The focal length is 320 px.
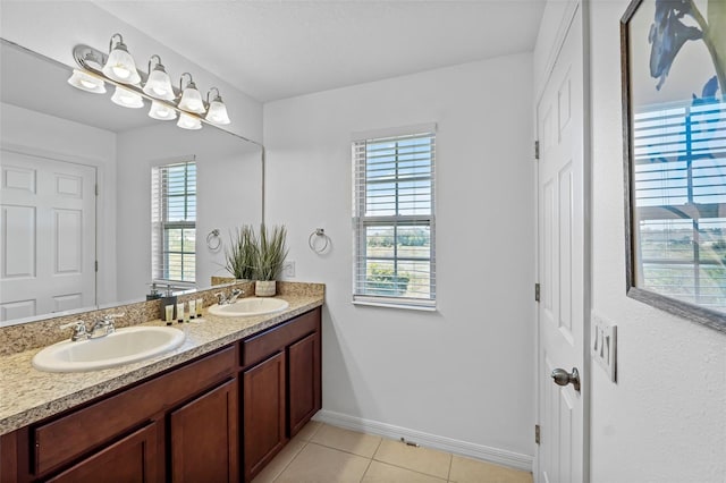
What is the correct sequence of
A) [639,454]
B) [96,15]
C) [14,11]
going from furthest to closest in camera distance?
1. [96,15]
2. [14,11]
3. [639,454]

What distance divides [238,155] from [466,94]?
1.68 metres

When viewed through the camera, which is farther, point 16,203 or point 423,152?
point 423,152

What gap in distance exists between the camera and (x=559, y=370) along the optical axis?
3.48 feet

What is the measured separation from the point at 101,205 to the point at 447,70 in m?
2.13

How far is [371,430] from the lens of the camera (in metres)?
2.26

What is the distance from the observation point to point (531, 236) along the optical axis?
1.88 metres

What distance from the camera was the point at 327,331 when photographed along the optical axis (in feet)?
7.90

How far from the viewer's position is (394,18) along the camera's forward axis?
5.33ft

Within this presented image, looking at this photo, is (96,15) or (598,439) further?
(96,15)

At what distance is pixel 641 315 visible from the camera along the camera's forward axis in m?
0.64

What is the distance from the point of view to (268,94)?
8.14 ft

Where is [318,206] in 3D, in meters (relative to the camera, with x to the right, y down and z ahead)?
(-0.34, -0.26, 2.43)

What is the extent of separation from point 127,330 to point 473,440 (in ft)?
6.76

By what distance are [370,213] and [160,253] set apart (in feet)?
4.44

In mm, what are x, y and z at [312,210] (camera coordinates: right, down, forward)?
(-383, -237, 2443)

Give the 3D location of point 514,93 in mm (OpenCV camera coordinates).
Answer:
(902, -882, 1918)

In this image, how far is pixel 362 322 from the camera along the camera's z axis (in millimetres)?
2299

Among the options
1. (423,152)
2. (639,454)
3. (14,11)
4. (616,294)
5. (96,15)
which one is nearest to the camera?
(639,454)

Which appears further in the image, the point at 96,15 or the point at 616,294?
the point at 96,15

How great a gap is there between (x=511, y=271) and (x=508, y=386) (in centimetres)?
70

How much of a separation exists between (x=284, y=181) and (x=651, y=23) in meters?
2.27

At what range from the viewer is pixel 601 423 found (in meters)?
0.83
